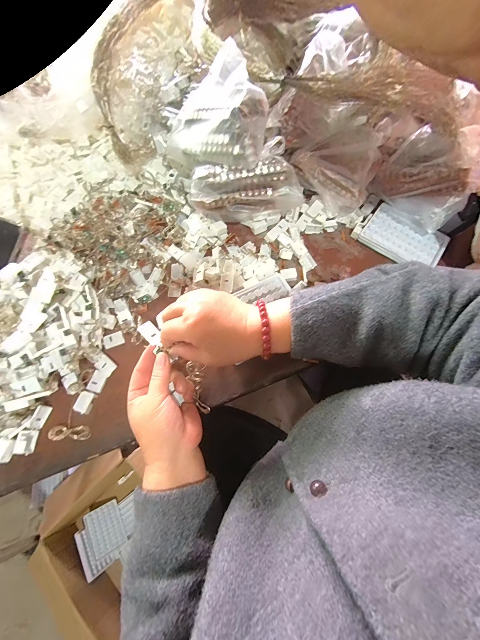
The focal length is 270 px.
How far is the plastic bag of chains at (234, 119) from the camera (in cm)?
39.9
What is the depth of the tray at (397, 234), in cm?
46.6
